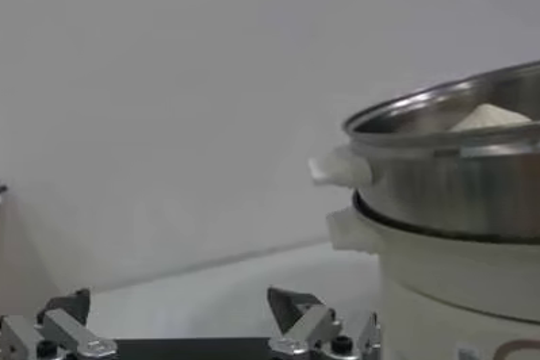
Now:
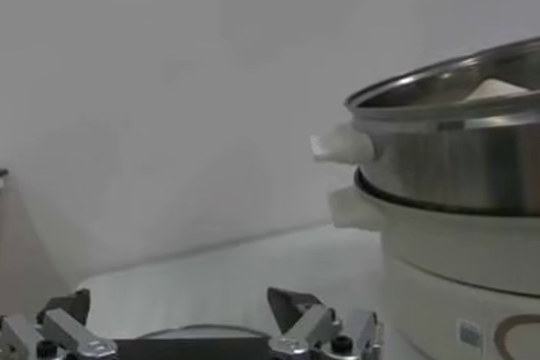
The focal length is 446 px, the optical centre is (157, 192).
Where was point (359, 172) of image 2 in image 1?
[357, 195]
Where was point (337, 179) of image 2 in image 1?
[335, 200]
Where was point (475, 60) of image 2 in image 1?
[470, 84]
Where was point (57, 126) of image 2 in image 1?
[57, 143]
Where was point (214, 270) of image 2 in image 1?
[213, 287]
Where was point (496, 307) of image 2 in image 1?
[494, 332]
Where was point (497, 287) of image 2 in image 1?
[495, 312]
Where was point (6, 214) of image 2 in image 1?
[4, 230]
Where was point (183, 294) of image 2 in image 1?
[182, 312]
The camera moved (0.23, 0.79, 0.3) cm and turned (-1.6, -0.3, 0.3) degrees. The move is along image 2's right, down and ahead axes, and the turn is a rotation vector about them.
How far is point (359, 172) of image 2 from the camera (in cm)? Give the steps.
Same point in image 1: (357, 195)
Lens distortion: small
Without the rotation = (357, 195) rotated by (1.6, 0.3, -0.3) degrees = (360, 181)
Shift in y = 181 - 172 = 9 px, too small to triangulate
Estimated depth ≈ 40.6 cm
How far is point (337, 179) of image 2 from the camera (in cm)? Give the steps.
Same point in image 1: (335, 200)
Lens distortion: small
Without the rotation = (335, 200) rotated by (1.6, 0.3, -0.3) degrees = (338, 187)
Shift in y = 187 - 179 = 8 px, too small to triangulate
Estimated depth ≈ 69.5 cm
